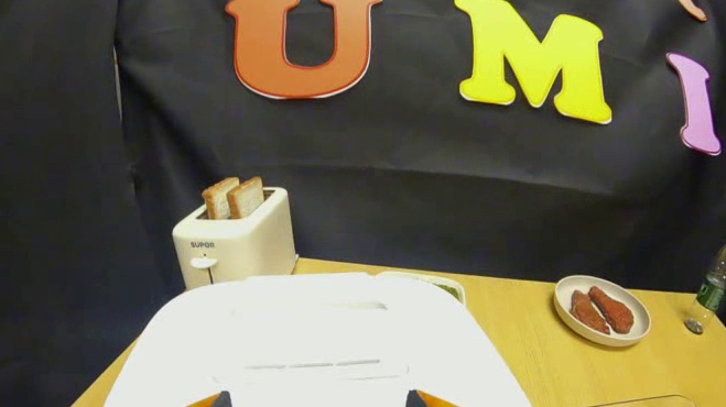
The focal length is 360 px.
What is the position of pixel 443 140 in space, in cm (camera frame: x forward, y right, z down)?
(68.4, 16.1, -14.7)

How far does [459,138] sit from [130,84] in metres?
0.727

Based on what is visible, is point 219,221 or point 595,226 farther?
point 595,226

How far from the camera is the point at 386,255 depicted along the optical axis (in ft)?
2.454

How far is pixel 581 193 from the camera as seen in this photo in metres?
0.676

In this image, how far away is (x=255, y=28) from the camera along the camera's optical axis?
0.641m

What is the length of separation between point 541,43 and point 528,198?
1.295 feet

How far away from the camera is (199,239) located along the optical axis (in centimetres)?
41.0

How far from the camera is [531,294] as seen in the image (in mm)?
575

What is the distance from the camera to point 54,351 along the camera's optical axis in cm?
47.4

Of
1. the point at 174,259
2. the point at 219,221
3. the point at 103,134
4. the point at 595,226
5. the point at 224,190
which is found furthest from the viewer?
the point at 174,259

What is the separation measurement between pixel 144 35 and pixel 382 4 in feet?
1.707

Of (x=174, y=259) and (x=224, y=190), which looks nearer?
(x=224, y=190)

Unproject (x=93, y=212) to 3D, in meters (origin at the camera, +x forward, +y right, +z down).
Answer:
(0.589, -0.569, -0.006)

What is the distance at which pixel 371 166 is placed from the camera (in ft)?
2.311

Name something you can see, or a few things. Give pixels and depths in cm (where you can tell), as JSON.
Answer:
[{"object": "white rice cooker", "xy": [309, 348]}, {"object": "bottle", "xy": [716, 271]}, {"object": "small divided dish", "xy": [439, 283]}, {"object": "white toaster", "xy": [235, 240], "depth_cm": 41.5}]

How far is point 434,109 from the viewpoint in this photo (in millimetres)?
672

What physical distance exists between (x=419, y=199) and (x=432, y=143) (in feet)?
0.436
